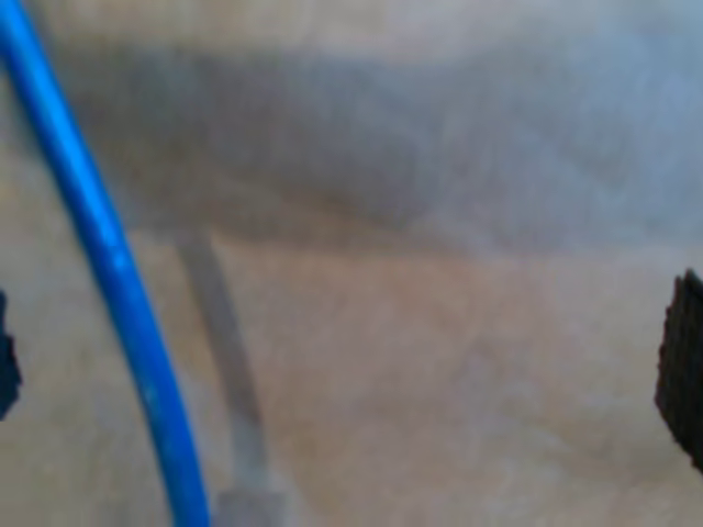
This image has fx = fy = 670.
- Pixel [615, 183] from pixel [383, 239], distance? (Unit: millimetres)
- 64mm
- Give me the depth of pixel [383, 239]. (Unit: millimetres)
- 183mm
- Depth of pixel [529, 331] from the viewer? (Unit: millimetres)
- 193mm
